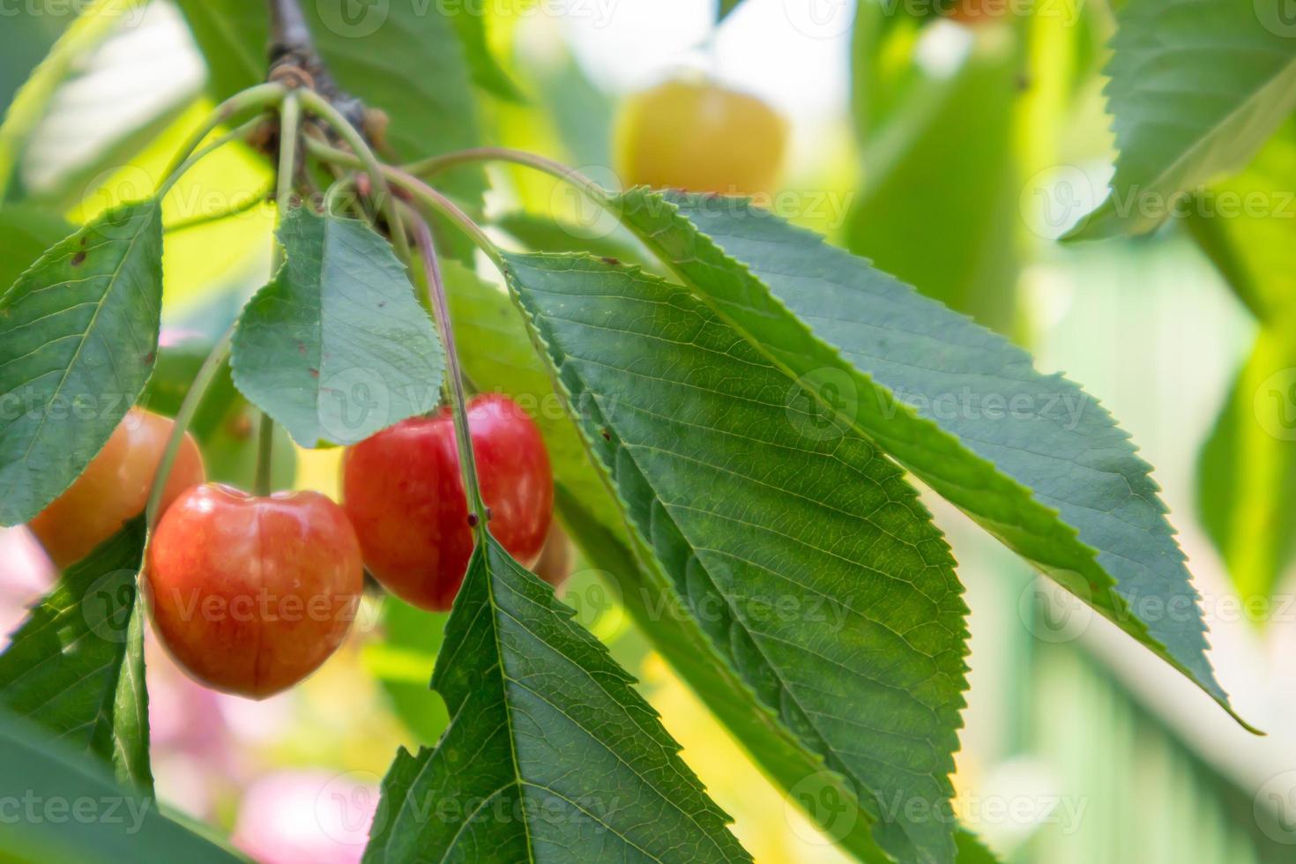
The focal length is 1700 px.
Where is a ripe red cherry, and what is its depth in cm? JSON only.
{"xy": [251, 587], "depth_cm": 15.6}
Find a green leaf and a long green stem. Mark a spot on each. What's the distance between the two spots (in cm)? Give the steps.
Green leaf: at (946, 412), depth ≈ 15.3 cm
Long green stem: at (276, 263), depth ≈ 17.3 cm
Gap in the image plane ≈ 6.6 cm
Depth gap = 17.3 - 15.3 = 2.0 cm
Total distance = √(gap in the image plane² + depth gap²) = √(6.6² + 2.0²) = 6.9 cm
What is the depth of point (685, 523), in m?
0.15
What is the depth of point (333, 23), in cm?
22.4
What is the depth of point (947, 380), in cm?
15.8
